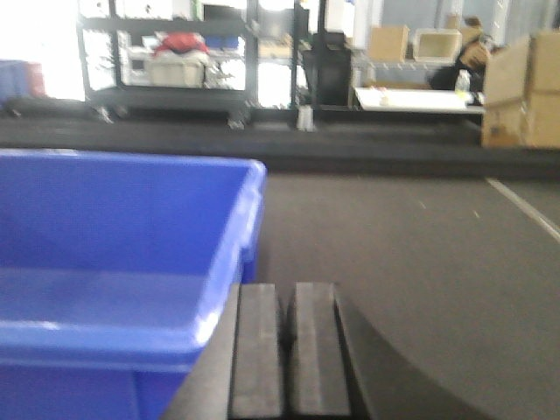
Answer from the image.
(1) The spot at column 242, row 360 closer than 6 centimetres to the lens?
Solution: No.
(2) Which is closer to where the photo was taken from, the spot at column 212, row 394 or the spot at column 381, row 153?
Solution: spot at column 212, row 394
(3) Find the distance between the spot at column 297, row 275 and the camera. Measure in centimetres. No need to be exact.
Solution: 61
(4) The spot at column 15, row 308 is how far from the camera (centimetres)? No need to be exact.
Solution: 53
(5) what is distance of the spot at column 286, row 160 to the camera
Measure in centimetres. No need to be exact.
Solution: 104
